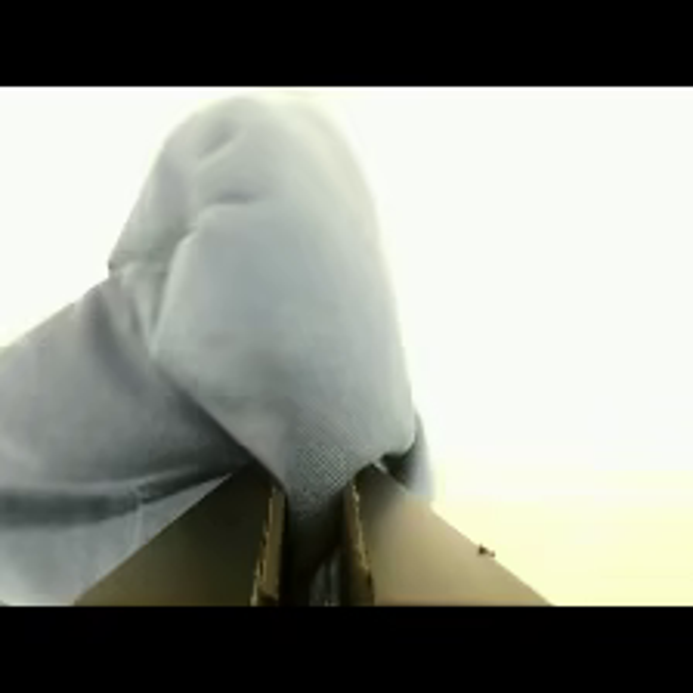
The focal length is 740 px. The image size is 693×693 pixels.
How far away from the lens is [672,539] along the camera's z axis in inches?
18.30

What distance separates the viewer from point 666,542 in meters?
0.464

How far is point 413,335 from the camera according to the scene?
405 mm

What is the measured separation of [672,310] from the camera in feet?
1.474

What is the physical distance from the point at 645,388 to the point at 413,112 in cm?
21.6

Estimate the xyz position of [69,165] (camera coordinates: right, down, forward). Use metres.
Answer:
(-0.119, -0.091, 0.349)

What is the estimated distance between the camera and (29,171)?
1.128ft

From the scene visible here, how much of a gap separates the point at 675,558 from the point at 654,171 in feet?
0.785

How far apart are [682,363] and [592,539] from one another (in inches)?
4.77

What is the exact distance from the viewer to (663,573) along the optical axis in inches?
18.26

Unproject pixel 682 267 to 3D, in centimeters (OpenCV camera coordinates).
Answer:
(21.8, -5.5, 45.1)

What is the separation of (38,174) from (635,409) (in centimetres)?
35.8

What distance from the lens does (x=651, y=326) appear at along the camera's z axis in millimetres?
446

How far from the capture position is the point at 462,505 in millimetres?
420

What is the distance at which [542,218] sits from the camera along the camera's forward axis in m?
0.426

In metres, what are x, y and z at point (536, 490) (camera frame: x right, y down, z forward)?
(0.125, 0.077, 0.434)

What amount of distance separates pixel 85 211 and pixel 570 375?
28.2cm

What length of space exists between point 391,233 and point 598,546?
0.228 metres
